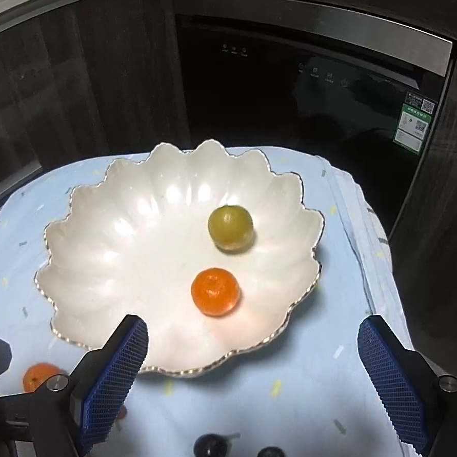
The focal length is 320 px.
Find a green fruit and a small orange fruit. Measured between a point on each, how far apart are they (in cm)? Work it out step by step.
Green fruit: at (230, 226), depth ≈ 31.5 cm
Small orange fruit: at (216, 290), depth ≈ 27.5 cm
Difference in the image plane ≈ 5.8 cm
Depth difference = 31.5 − 27.5 = 4.0 cm
Distance = √(difference in the image plane² + depth difference²) = √(5.8² + 4.0²) = 7.0 cm
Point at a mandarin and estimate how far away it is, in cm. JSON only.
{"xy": [38, 375], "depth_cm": 21.5}
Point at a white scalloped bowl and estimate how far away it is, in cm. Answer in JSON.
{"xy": [114, 245], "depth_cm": 34.8}
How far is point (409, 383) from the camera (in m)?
0.072
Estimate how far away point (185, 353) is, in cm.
25.9
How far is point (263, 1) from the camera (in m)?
0.421
